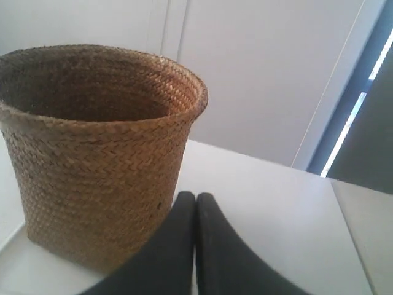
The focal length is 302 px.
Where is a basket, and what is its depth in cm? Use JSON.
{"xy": [99, 154], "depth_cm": 28.8}
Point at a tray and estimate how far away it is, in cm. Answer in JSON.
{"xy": [12, 261], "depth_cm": 39.4}
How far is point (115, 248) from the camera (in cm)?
36.6
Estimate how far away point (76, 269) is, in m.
0.402
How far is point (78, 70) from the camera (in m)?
0.457
